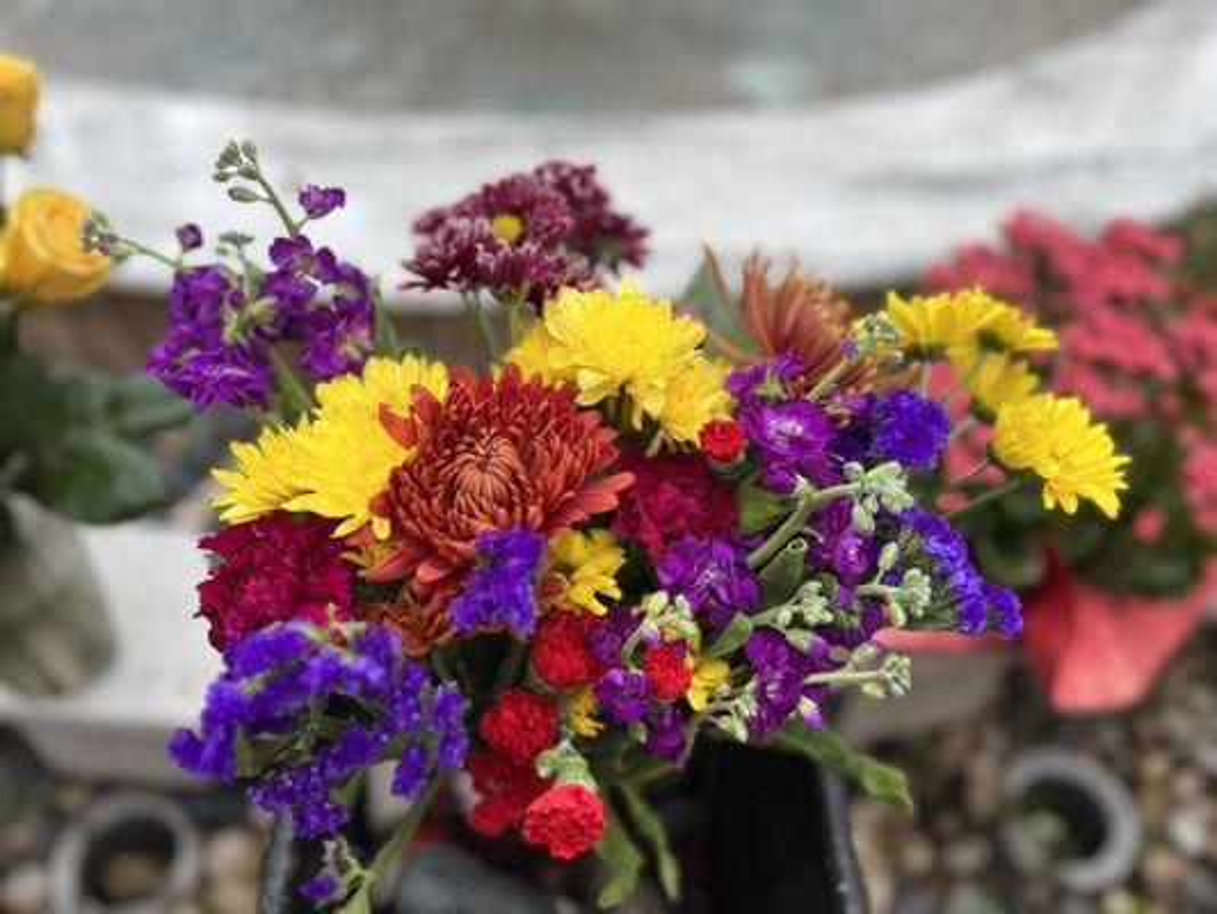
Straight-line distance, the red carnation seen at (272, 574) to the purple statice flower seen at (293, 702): 3 inches.
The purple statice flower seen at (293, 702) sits 24 inches from the camera.
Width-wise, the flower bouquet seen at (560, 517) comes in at 14 inches.
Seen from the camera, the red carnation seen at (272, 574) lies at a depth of 26 inches.
